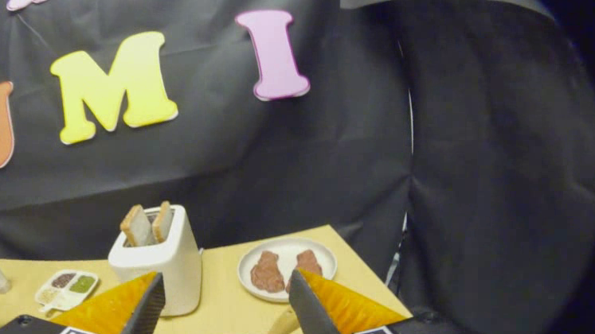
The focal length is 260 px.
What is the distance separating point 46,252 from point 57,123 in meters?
0.49

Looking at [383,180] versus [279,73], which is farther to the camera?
[383,180]

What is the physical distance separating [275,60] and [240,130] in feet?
0.83

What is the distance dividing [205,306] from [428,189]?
787 millimetres

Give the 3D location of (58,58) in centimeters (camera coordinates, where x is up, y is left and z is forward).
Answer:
(39.2, 65.5, 43.2)

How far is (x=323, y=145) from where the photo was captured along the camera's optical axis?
773 mm

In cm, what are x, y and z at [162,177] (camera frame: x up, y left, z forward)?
(-3.2, 35.7, 61.3)

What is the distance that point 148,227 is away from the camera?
43.5 centimetres

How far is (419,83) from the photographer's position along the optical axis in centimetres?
75.0

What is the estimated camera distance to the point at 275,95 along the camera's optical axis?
27.26 inches

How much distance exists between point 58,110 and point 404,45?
3.697 ft

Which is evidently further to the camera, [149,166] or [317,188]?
[317,188]

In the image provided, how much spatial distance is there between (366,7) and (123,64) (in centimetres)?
84.3

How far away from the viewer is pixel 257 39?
64.7 centimetres

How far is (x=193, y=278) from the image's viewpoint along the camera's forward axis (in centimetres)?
39.2

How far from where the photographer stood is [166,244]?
34.9 cm

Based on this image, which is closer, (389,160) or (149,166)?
(149,166)

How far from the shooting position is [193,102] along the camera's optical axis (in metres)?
0.62

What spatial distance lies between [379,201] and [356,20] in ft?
2.35

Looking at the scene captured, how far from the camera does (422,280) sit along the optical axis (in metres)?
0.85

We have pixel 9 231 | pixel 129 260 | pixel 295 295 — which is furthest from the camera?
pixel 9 231

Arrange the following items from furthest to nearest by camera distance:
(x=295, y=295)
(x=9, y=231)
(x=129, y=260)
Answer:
(x=9, y=231)
(x=129, y=260)
(x=295, y=295)

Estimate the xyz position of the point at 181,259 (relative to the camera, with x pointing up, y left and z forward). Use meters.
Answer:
(-0.172, 0.179, 0.356)
